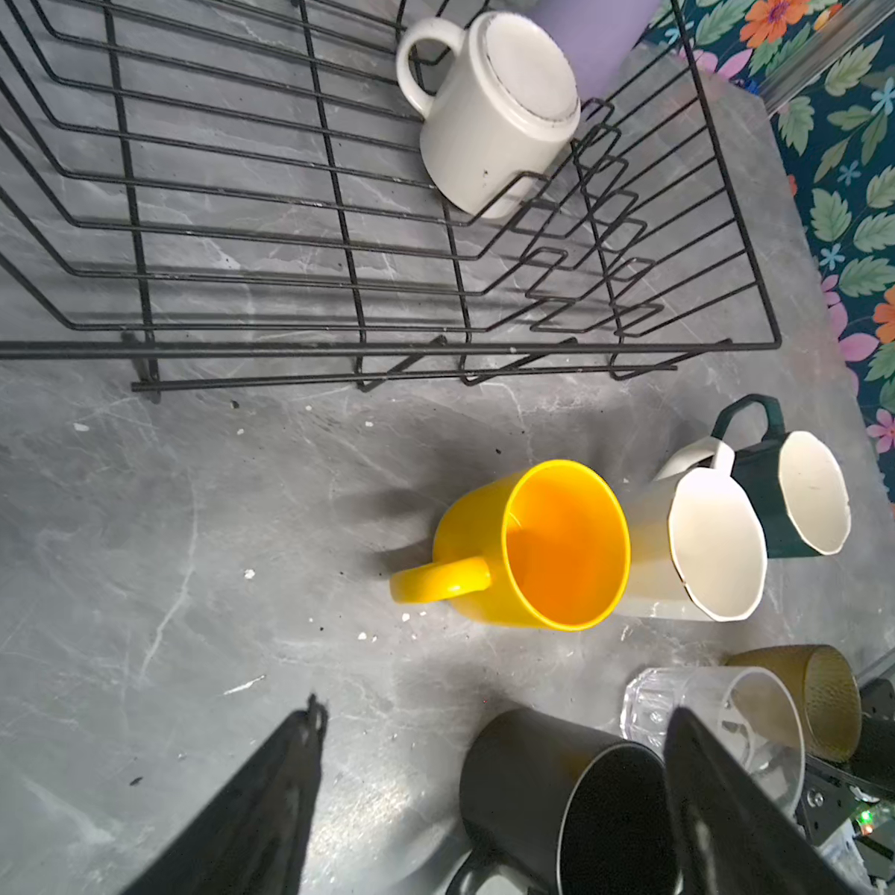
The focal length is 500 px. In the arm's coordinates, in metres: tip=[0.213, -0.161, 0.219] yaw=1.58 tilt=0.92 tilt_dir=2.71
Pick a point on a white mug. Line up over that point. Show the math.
White mug: at (502, 113)
Spot straight below the gripper: (297, 677)
Error right in the image ≈ 0.060 m
Error up in the image ≈ 0.288 m
Image right, in the arm's axes = (cos(yaw), sin(yaw)) = (cos(1.58), sin(1.58)) = (-0.009, 1.000)
Image up, in the arm's axes = (-sin(yaw), cos(yaw)) = (-1.000, -0.009)
Move = error right × image right + error up × image up = 0.060 × (-0.009, 1.000) + 0.288 × (-1.000, -0.009) = (-0.289, 0.057) m
Target = tip + move = (0.213, -0.161) + (-0.289, 0.057) = (-0.076, -0.104) m
Distance to move = √((-0.289)² + 0.057²) = 0.295 m
Lined up already (within 0.02 m)? 0.295 ≥ 0.02, so no
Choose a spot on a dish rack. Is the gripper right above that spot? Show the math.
Dish rack: at (163, 197)
Spot straight below the gripper: (297, 677)
Error right in the image ≈ -0.104 m
Error up in the image ≈ 0.242 m
Image right, in the arm's axes = (cos(yaw), sin(yaw)) = (cos(1.58), sin(1.58)) = (-0.009, 1.000)
Image up, in the arm's axes = (-sin(yaw), cos(yaw)) = (-1.000, -0.009)
Move = error right × image right + error up × image up = -0.104 × (-0.009, 1.000) + 0.242 × (-1.000, -0.009) = (-0.241, -0.106) m
Target = tip + move = (0.213, -0.161) + (-0.241, -0.106) = (-0.028, -0.267) m
Distance to move = √((-0.241)² + (-0.106)²) = 0.263 m
Lined up (within 0.02 m)? 0.263 ≥ 0.02, so no
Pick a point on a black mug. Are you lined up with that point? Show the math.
Black mug: at (561, 787)
Spot straight below the gripper: (297, 677)
Error right in the image ≈ 0.108 m
Error up in the image ≈ -0.045 m
Image right, in the arm's axes = (cos(yaw), sin(yaw)) = (cos(1.58), sin(1.58)) = (-0.009, 1.000)
Image up, in the arm's axes = (-sin(yaw), cos(yaw)) = (-1.000, -0.009)
Move = error right × image right + error up × image up = 0.108 × (-0.009, 1.000) + (-0.045) × (-1.000, -0.009) = (0.044, 0.108) m
Target = tip + move = (0.213, -0.161) + (0.044, 0.108) = (0.257, -0.053) m
Distance to move = √(0.044² + 0.108²) = 0.117 m
Lined up (within 0.02 m)? 0.117 ≥ 0.02, so no
